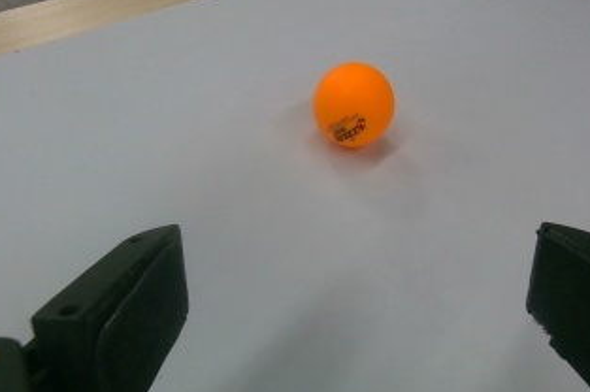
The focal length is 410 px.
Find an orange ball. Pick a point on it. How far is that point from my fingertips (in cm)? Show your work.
Where the fingertips would meet: pixel (351, 246), depth ≈ 11.4 cm
Orange ball: pixel (353, 95), depth ≈ 18.4 cm
Ahead = object depth - fingertip depth = 18.4 - 11.4 = 7.0 cm
Right of the fingertips ≈ 0.7 cm
Down from the fingertips ≈ -6.3 cm
Distance = √(ahead² + right² + down²) = √(7.0² + 0.7² + (-6.3)²) = 9.4 cm
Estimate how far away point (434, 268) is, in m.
0.17
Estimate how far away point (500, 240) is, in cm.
18.3
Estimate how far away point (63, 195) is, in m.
0.18
